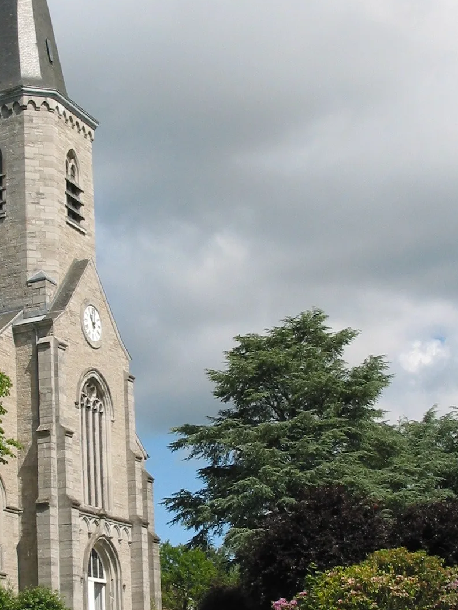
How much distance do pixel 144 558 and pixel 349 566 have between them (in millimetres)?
17379

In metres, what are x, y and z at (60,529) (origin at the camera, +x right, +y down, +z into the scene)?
(-5.13, 6.88, 34.55)

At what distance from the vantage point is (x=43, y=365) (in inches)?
1422

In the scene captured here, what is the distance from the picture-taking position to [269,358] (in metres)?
39.5

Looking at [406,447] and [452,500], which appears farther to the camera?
[406,447]

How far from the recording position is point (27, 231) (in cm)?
3981

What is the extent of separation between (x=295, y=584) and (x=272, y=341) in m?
16.2

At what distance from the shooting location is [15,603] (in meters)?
32.3

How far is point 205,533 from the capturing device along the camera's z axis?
125 feet

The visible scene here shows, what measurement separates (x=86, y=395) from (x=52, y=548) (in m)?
6.44

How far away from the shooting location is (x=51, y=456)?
115ft

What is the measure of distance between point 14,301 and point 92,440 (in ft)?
18.0

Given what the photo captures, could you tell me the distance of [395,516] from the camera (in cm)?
3178

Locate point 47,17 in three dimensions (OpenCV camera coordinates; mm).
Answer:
(-7012, -11058, 44624)

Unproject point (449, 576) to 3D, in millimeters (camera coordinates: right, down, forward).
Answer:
(4039, 5013, 21253)

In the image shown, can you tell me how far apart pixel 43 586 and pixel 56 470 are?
141 inches

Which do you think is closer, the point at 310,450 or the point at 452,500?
the point at 452,500

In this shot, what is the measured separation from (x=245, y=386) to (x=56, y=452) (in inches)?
315

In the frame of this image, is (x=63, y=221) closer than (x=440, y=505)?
No

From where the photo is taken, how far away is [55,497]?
114ft

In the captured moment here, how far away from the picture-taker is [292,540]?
1001 inches
